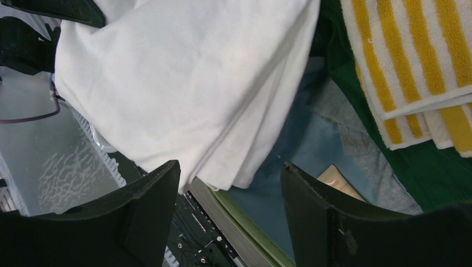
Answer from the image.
If a hand at the photo's centre retreats from the grey garment near 330,104, does it go right or left?
(A) left (B) right
A
Should the camera pan left to bring the green garment near 433,172 to the centre of the shot?
(A) no (B) yes
A
